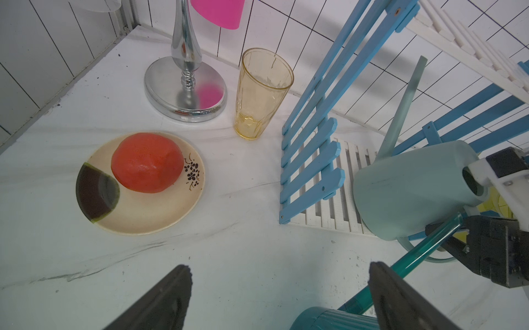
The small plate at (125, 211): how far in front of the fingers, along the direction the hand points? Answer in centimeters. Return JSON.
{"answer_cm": 13.2}
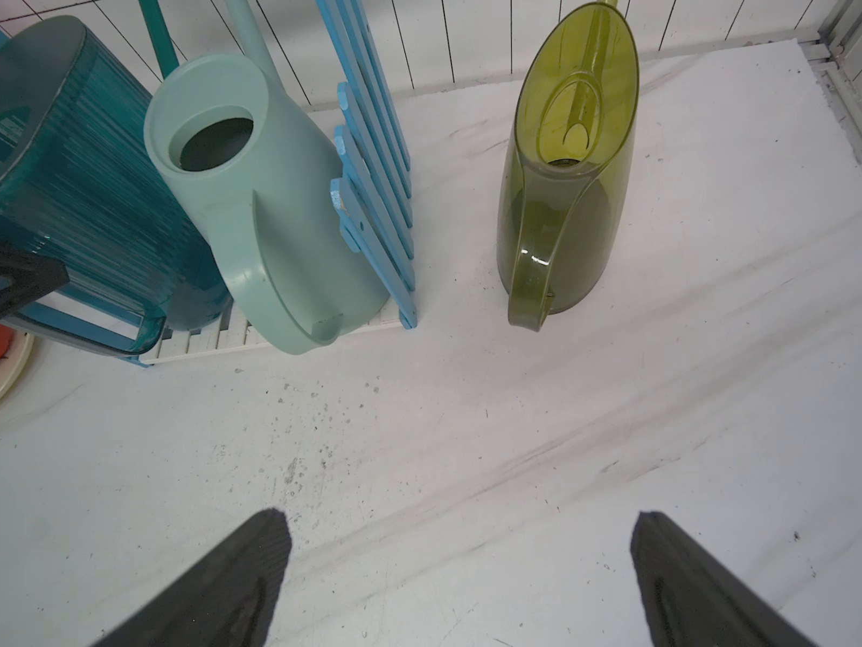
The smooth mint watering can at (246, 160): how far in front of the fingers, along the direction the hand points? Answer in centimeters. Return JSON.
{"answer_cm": 15.8}
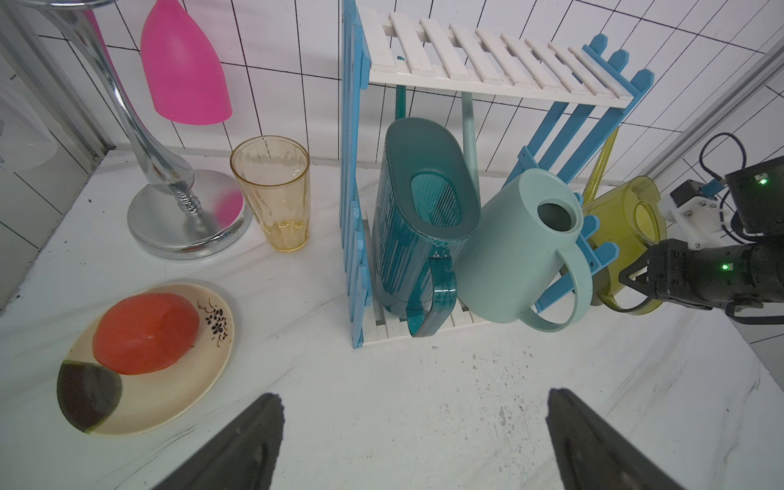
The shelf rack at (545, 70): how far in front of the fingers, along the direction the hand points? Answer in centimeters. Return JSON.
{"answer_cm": 24.1}
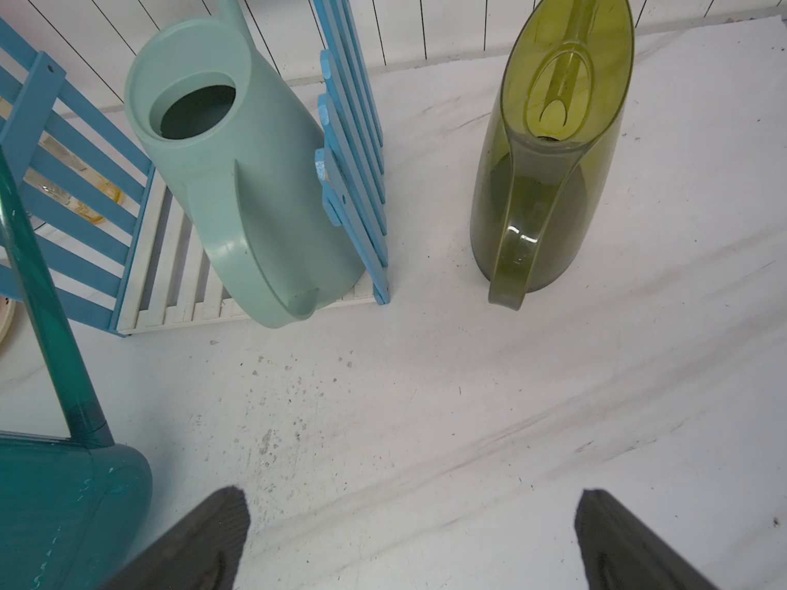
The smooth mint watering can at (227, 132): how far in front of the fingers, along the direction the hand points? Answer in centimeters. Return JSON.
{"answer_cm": 14.8}
